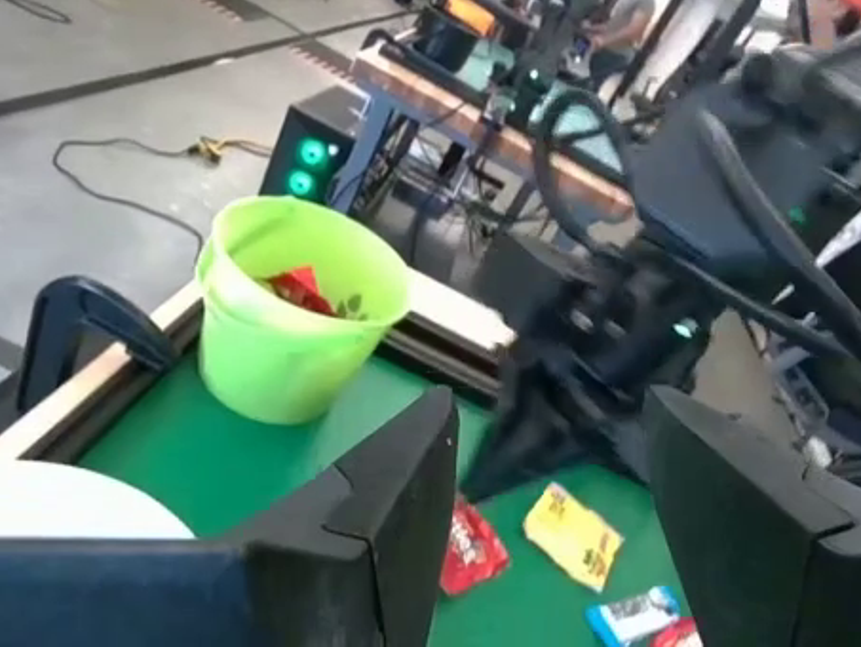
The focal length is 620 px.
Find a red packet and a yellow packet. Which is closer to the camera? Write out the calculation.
Red packet: at (479, 560), depth ≈ 43.8 cm
Yellow packet: at (567, 529), depth ≈ 50.7 cm
Compare the depths: 43.8 < 50.7
Answer: red packet
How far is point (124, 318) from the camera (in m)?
0.41
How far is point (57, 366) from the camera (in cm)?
43.2
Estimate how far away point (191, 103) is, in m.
2.73
